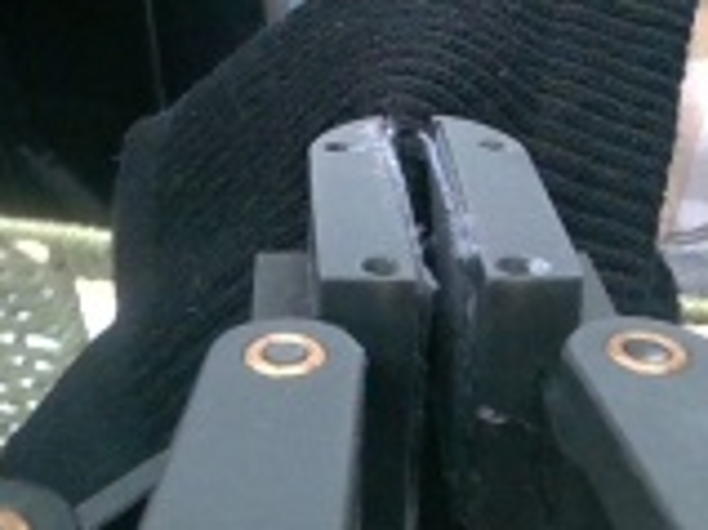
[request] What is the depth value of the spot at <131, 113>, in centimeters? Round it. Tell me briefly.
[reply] The range from the camera to the spot at <131, 113> is 153 centimeters.
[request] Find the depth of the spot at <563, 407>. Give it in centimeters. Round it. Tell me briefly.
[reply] The depth of the spot at <563, 407> is 8 centimeters.
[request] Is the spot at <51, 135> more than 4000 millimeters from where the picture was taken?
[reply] no
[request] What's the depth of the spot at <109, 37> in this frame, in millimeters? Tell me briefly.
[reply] The camera sees the spot at <109, 37> at a depth of 1451 millimeters.
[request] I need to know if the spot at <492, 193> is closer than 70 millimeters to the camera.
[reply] no
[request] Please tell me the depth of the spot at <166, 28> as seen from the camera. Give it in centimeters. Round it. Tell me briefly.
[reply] The distance between the lens and the spot at <166, 28> is 144 centimeters.
